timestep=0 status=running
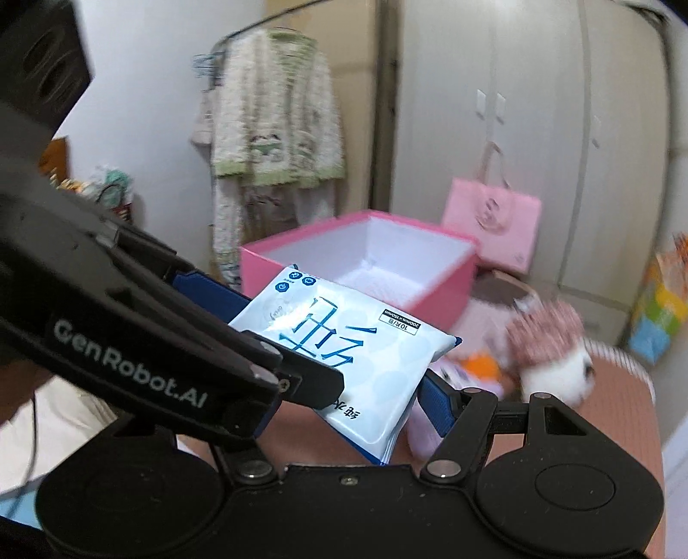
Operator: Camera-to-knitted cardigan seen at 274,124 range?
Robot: About 102.1cm.
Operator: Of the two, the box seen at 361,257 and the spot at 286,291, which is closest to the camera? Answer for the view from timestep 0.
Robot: The spot at 286,291.
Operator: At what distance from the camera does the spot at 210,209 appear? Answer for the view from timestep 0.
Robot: About 161.3cm.
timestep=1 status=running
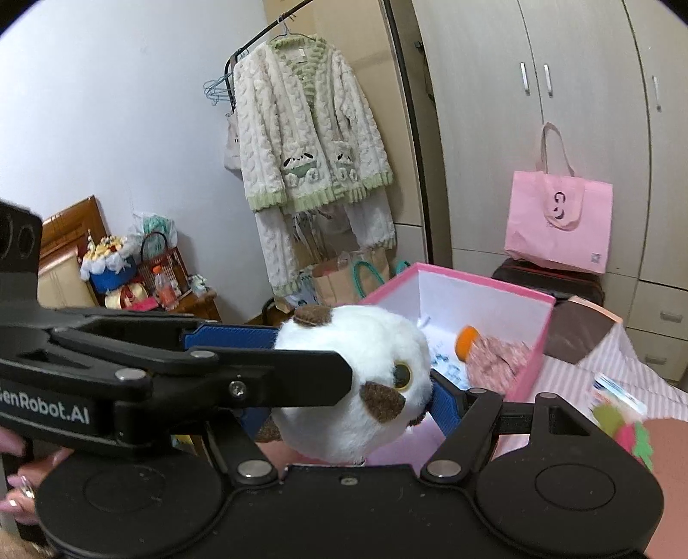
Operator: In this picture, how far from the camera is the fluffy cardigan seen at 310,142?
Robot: About 97.8cm.
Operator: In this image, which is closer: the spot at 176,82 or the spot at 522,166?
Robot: The spot at 522,166.
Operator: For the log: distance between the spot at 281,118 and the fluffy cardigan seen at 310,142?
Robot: About 13.0cm.
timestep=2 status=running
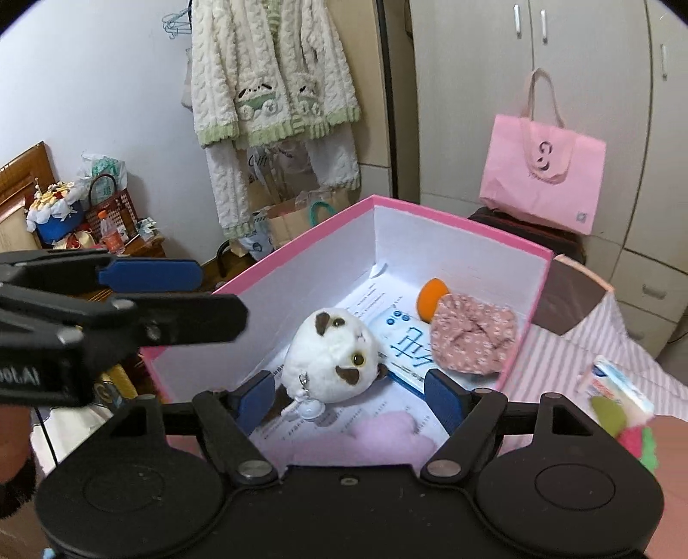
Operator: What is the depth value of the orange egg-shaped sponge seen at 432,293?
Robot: About 31.4cm.
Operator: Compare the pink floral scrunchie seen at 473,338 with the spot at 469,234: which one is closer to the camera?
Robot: The pink floral scrunchie seen at 473,338.
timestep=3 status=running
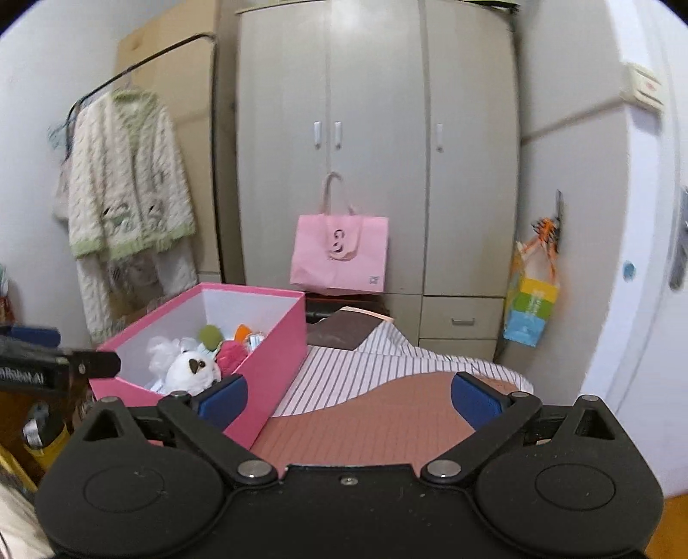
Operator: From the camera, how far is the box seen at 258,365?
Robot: About 35.1cm.
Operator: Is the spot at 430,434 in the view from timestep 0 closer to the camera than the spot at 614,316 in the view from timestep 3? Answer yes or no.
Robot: Yes.
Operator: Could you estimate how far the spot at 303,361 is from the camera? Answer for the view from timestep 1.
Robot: About 9.8cm.
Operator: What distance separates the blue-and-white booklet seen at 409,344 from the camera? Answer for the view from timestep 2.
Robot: About 30.3cm.
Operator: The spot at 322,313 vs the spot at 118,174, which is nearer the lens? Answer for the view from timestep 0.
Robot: The spot at 322,313.
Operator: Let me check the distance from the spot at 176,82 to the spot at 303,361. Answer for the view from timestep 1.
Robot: About 164.2cm.
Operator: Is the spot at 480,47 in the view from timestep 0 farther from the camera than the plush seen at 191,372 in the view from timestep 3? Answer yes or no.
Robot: Yes.
